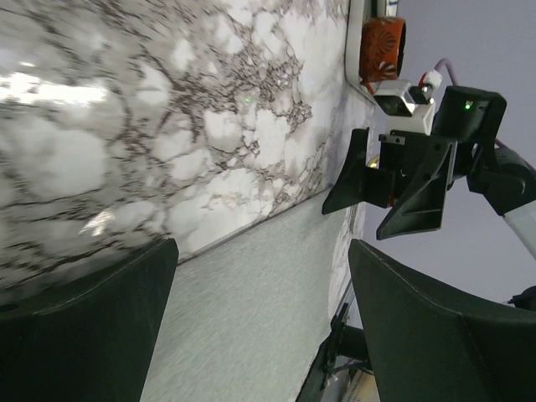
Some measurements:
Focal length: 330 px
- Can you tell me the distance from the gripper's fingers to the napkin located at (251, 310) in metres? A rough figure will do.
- 0.12 m.
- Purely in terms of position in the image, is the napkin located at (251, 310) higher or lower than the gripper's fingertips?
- Lower.
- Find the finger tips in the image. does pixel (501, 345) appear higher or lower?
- Lower.
